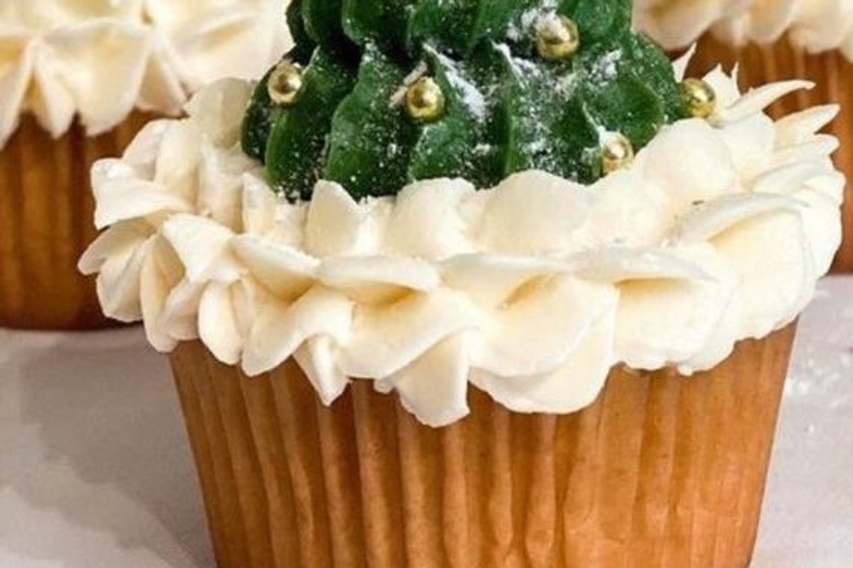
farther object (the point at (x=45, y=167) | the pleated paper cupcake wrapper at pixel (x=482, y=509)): The point at (x=45, y=167).
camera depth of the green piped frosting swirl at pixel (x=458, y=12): 36.6 cm.
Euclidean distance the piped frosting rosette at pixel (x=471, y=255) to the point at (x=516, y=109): 2.0 cm.
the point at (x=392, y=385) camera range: 35.1 cm.
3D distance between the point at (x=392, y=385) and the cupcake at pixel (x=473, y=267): 1.5 cm.
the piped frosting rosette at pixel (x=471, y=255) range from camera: 34.9 cm.
